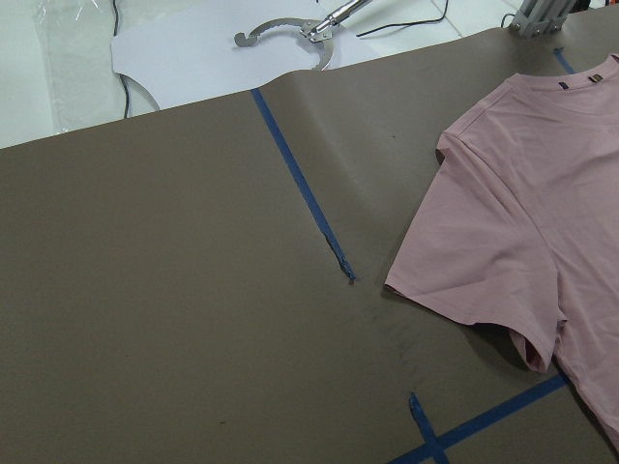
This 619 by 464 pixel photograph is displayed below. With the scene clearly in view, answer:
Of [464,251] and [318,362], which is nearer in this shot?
[318,362]

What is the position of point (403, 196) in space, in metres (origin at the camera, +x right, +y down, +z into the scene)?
(0.096, -0.039, 0.458)

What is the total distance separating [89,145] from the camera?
0.450m

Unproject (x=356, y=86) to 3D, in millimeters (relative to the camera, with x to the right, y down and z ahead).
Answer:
(54, -173, 525)

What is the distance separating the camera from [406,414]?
35.7 centimetres

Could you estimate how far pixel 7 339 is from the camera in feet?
1.165

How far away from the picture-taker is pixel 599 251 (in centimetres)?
44.8

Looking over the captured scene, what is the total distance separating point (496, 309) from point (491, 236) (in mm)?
78

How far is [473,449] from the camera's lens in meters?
0.350

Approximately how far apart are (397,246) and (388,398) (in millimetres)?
140

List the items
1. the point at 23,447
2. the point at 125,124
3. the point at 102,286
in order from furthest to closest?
the point at 125,124
the point at 102,286
the point at 23,447

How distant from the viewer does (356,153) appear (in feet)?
1.568

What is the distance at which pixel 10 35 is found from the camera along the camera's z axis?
25.72 inches

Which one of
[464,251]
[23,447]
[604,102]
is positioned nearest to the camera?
[23,447]

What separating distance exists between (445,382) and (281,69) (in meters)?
0.496

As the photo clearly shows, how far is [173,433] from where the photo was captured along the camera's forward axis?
0.336 metres

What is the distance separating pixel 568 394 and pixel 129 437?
1.161 ft

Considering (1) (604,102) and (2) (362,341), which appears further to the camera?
(1) (604,102)

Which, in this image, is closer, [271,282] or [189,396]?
[189,396]

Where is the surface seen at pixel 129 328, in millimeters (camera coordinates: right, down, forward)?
(-148, 77, 369)

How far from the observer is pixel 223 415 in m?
0.345

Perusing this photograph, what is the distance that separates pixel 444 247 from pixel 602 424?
19.3cm

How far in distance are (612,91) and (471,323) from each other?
391 mm
